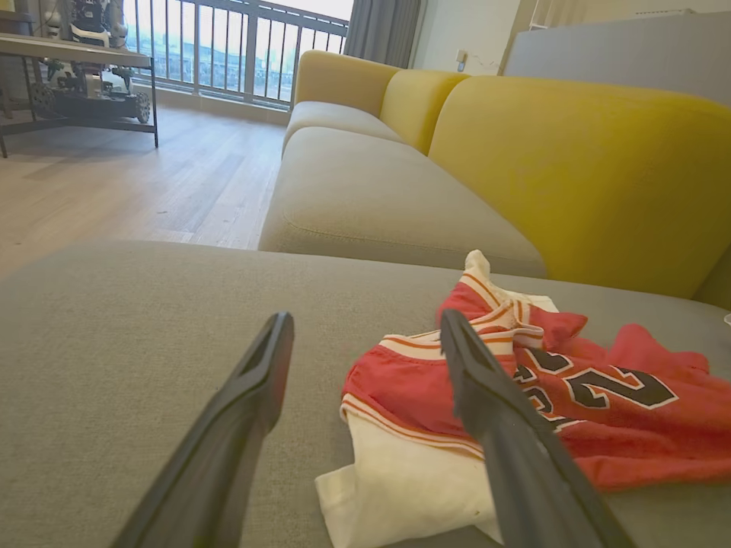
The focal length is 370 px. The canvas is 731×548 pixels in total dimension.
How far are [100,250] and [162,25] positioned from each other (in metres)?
3.856

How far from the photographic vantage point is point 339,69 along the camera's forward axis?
102.96 inches

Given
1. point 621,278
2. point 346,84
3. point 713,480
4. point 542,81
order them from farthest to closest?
1. point 346,84
2. point 542,81
3. point 621,278
4. point 713,480

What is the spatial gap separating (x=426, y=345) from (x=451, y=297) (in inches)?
4.59

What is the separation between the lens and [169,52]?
10.972 feet

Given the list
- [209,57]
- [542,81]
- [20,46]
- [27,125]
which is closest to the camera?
[542,81]

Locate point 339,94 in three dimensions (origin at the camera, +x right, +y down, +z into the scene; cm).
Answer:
(-18.3, -126.2, 266.9)

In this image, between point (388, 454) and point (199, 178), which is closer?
point (388, 454)

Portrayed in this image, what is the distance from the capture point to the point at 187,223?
1.335 metres

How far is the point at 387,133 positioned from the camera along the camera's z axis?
1.807 m

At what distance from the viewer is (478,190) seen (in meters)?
1.153

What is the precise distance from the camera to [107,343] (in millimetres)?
271

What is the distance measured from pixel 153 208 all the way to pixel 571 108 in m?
1.379

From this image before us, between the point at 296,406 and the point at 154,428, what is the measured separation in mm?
86

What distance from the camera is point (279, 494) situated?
0.196 m

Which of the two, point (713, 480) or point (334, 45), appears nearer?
point (713, 480)

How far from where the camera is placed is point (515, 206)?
0.949m

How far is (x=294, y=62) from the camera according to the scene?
349.8 centimetres

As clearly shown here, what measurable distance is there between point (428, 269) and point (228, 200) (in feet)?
4.400

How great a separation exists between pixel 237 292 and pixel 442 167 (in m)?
1.266

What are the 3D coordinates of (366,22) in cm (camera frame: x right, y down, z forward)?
(1.2, -216.2, 325.2)

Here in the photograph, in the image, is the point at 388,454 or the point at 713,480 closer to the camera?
the point at 388,454

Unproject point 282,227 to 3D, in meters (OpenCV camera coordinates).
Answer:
(-0.147, -0.083, 0.670)
